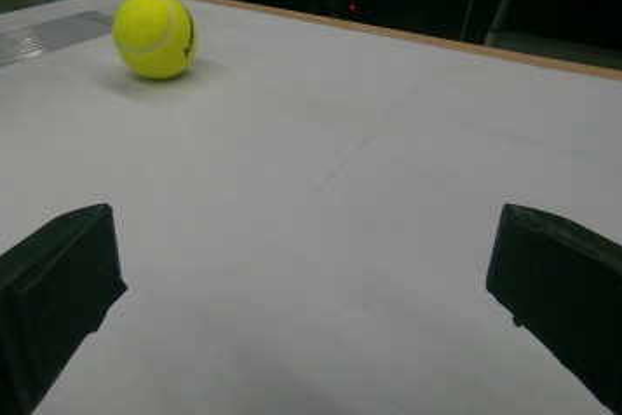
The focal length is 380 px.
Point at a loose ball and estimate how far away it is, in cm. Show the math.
Location: (155, 35)
Opposite edges: (114, 38), (196, 38)
Apparent size = 196 − 114 = 82 px
True size ≈ 6.2 cm
Distance from the camera = focal length × true size / apparent size = 380 × 6.2 / 82 = 28.7 cm
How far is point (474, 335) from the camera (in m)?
0.144
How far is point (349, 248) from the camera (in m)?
0.177
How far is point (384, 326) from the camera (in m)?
0.147
